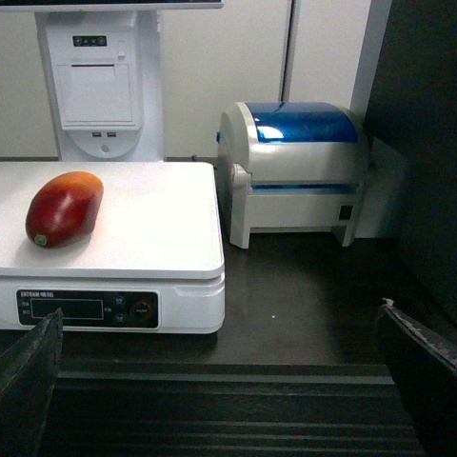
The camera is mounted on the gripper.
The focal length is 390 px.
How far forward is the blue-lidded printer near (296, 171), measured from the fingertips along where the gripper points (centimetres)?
37.0 cm or so.
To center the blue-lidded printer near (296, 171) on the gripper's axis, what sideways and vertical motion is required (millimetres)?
The gripper should go 129 mm right and 96 mm down.
